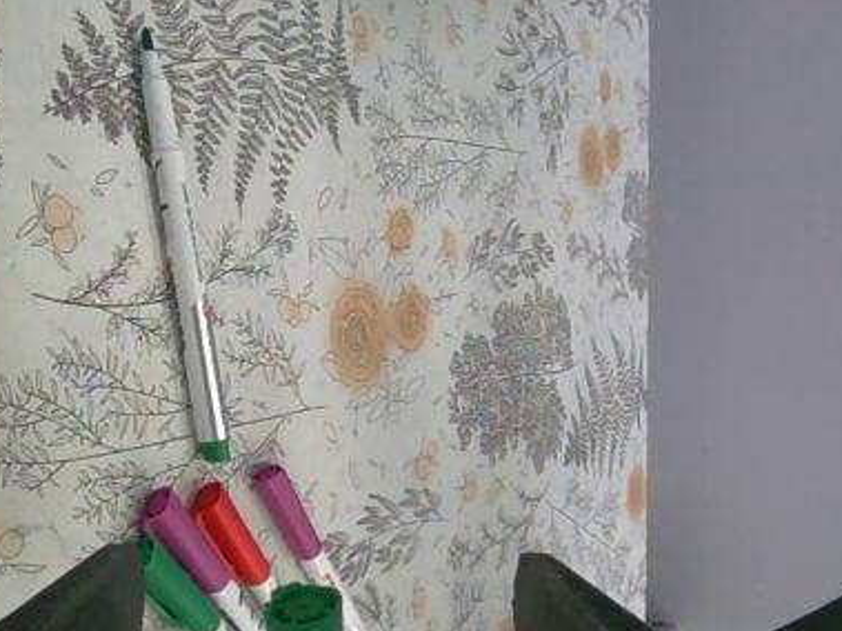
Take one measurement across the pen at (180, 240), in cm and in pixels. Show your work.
Actual size ≈ 13.5 cm
Edges: (148, 29), (215, 461)
Apparent size = √((215 - 148)² + (461 - 29)²) = 437 px
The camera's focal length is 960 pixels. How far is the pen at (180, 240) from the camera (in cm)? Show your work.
Distance from the camera = focal length · actual size / apparent size = 960 · 13.5 / 437 = 29.7 cm
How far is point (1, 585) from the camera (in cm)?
25.9
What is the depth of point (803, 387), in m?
0.69
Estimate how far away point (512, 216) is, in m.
0.51
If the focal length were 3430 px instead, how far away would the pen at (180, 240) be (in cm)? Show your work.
Distance from the camera = focal length · actual size / apparent size = 3430 · 13.5 / 437 = 106.0 cm
